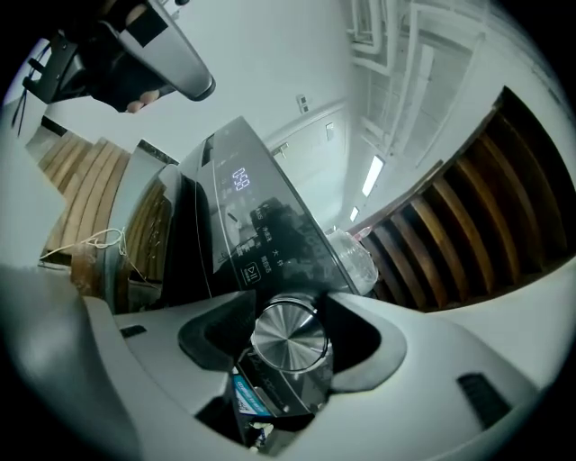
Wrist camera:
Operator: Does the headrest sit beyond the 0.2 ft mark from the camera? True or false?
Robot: No headrest in this image.
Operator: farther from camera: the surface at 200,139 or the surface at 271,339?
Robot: surface at 200,139
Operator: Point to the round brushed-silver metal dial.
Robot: 288,337
